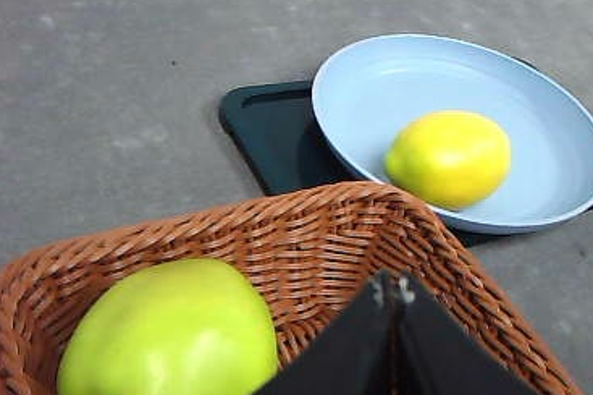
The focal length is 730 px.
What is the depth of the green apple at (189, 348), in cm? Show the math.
Physical size ≈ 7.1 cm
Edges: (67, 348), (275, 348)
Size in the image = 275 − 67 = 208 px
Distance from the camera = focal length × physical size ÷ size in the image = 730 × 7.1 ÷ 208 = 24.9 cm
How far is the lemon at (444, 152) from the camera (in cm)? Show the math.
Physical size ≈ 6.7 cm
Edges: (401, 131), (502, 182)
Size in the image = √((502 − 401)² + (182 − 131)²) = 113 px
Distance from the camera = focal length × physical size ÷ size in the image = 730 × 6.7 ÷ 113 = 43.3 cm
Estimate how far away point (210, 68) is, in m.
0.52
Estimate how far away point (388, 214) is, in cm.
36.0
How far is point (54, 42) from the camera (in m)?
0.49
